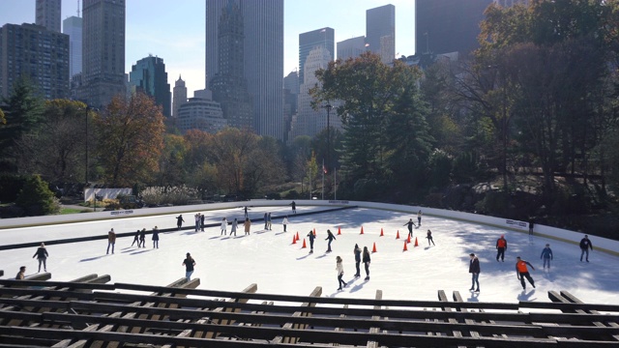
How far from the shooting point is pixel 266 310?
7.58 meters

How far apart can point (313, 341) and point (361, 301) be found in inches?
46.7

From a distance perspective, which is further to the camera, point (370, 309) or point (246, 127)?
point (246, 127)

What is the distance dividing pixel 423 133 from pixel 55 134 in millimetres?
46536

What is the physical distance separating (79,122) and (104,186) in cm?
1208

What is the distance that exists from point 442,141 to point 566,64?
32.6m

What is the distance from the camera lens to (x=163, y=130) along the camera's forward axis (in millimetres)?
61000

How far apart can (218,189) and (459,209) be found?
3542 centimetres

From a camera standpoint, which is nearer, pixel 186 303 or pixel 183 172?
pixel 186 303

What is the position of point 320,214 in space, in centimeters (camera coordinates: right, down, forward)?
(110, 396, 4734)

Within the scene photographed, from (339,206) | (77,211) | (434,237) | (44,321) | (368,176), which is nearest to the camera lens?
(44,321)

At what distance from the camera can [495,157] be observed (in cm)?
5725

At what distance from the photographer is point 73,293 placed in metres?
8.29

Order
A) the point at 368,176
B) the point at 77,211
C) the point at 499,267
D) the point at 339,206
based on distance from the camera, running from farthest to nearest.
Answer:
the point at 368,176, the point at 339,206, the point at 77,211, the point at 499,267

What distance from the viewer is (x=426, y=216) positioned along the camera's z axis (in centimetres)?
4516

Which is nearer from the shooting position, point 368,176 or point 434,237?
point 434,237

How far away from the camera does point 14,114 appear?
6378cm

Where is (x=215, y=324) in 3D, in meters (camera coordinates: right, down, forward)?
(-1.33, 2.12, 6.75)

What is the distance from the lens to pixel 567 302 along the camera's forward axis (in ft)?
26.8

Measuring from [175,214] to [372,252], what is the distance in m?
25.3

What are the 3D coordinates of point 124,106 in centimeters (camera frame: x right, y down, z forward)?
(-2284, -829, 5916)

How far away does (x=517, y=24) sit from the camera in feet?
172

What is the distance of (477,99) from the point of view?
57250mm
